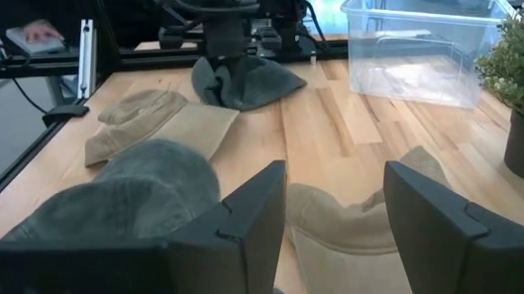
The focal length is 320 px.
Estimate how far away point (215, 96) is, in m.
0.52
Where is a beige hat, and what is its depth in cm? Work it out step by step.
Location: (156, 114)
Endpoints: (103, 129), (233, 120)
Span in pixels = √((233 − 103)² + (129 − 120)²) = 130 px
Physical span ≈ 16.8 cm
Distance from the camera = focal length × physical span ÷ span in pixels = 320 × 16.8 ÷ 130 = 41.4 cm
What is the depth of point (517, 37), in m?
0.32
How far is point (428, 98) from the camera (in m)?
0.53
